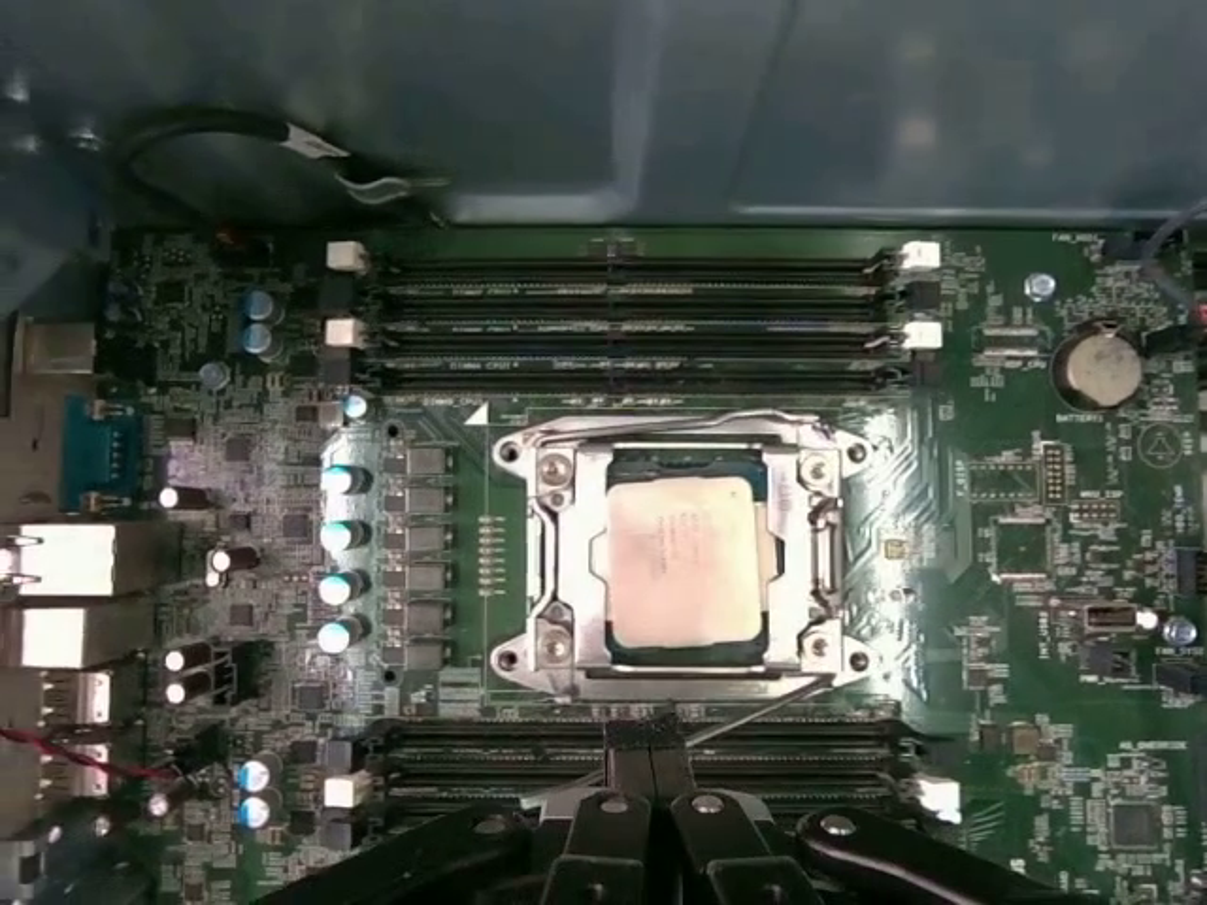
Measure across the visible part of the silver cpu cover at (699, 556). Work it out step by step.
True size ~ 8.2 cm
Opposite edges: (529, 556), (840, 556)
Apparent size = 840 - 529 = 311 px
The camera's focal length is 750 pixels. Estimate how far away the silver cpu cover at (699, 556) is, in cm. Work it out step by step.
Distance from the camera = focal length * true size / apparent size = 750 * 8.2 / 311 = 19.8 cm
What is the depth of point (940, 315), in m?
0.206
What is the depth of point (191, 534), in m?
0.202
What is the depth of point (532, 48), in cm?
13.1
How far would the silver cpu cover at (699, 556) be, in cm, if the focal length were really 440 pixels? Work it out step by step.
Distance from the camera = focal length * true size / apparent size = 440 * 8.2 / 311 = 11.6 cm
